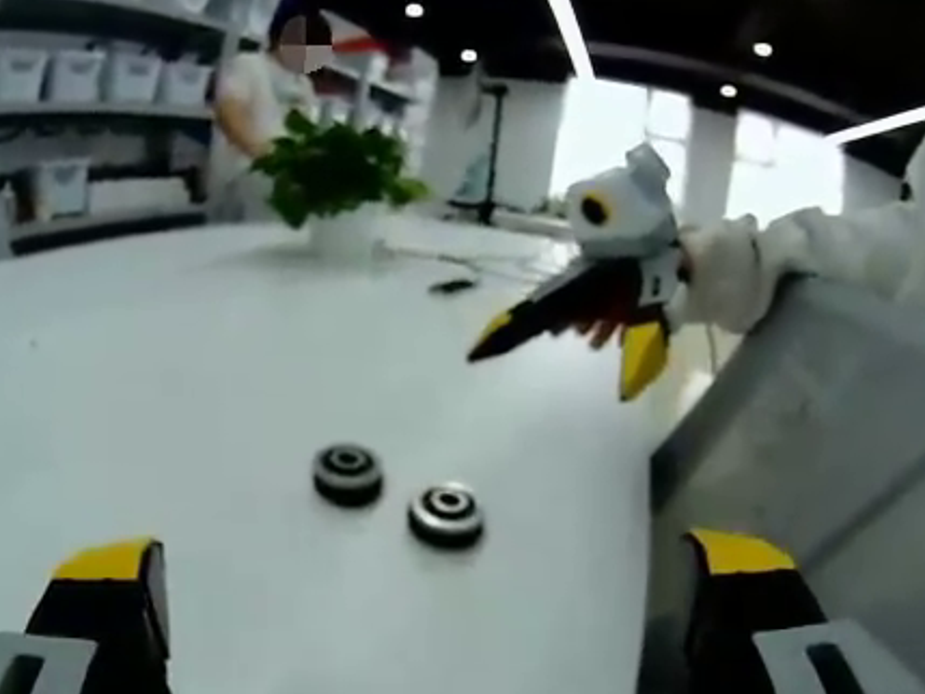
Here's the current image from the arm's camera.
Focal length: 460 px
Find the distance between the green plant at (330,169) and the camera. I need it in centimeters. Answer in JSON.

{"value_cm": 82.1}

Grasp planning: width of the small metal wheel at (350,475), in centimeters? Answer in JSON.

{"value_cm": 4.1}

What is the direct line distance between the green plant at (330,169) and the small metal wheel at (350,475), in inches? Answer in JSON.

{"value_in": 27.5}

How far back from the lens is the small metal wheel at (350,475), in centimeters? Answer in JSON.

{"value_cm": 25.8}

